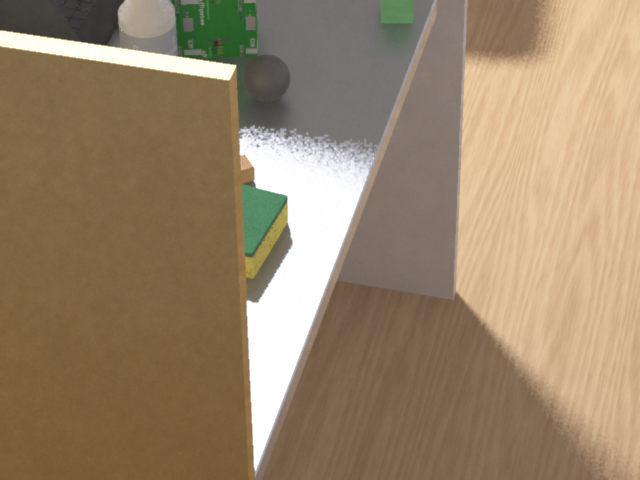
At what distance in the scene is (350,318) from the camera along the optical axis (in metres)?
3.272

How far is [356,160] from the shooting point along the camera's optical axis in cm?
252.4

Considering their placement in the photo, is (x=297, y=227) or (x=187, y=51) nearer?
(x=297, y=227)

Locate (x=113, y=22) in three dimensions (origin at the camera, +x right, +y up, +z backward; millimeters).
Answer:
(-258, 272, -2715)

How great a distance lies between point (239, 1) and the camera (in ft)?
8.604

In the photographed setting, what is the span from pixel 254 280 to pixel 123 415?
1.138ft

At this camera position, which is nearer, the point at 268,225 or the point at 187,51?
the point at 268,225

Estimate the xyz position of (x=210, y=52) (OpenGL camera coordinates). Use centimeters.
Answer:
(-13.5, 23.0, -267.2)

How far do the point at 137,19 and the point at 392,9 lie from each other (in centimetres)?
34.2

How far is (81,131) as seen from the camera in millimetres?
1844

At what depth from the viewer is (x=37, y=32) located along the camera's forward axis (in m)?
2.578

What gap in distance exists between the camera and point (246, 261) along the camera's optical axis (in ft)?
7.728

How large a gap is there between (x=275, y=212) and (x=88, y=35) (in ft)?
1.447

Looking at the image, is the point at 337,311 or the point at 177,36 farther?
the point at 337,311

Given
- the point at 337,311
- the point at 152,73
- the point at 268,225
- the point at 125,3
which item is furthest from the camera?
the point at 337,311

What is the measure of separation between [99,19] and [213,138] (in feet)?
3.109

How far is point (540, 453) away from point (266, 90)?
777mm

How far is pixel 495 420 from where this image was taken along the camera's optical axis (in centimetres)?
310.9

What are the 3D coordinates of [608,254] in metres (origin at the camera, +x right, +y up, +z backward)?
(0.448, -0.023, -3.373)

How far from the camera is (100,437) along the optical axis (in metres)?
2.097

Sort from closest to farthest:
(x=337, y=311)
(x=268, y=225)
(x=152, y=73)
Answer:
(x=152, y=73) < (x=268, y=225) < (x=337, y=311)

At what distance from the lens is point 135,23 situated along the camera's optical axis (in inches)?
100.75

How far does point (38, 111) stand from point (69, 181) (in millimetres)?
76
